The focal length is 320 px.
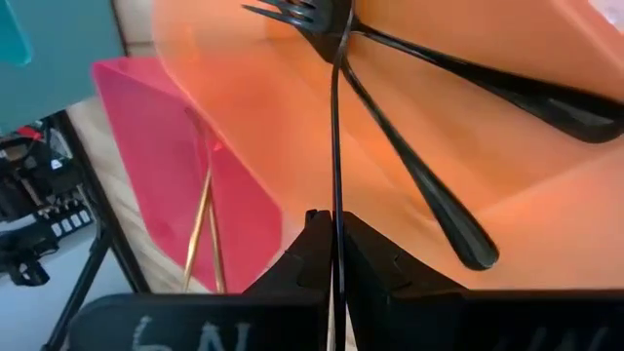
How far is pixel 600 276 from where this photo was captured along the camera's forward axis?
0.145 meters

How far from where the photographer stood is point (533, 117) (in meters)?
0.130

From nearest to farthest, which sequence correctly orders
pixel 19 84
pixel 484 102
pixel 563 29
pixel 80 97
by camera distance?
pixel 563 29
pixel 484 102
pixel 19 84
pixel 80 97

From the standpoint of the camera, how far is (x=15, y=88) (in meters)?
0.242

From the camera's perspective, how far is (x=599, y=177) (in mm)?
124

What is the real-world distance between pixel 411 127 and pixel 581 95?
0.225 ft

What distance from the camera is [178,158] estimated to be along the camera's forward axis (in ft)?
1.004

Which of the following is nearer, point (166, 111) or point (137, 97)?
point (137, 97)

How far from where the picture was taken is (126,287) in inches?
30.76

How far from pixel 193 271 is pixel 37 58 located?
0.706 ft

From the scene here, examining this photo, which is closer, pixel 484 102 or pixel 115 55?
pixel 484 102

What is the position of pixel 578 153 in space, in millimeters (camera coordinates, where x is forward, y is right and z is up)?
(125, 107, 8)

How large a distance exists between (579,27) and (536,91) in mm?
24

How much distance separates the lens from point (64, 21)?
10.12 inches

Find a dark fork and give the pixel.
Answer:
(333,117)

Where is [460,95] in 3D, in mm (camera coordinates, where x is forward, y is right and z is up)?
(143, 68, 35)

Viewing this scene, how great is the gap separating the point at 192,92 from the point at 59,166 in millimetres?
551

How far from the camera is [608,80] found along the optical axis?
0.112m
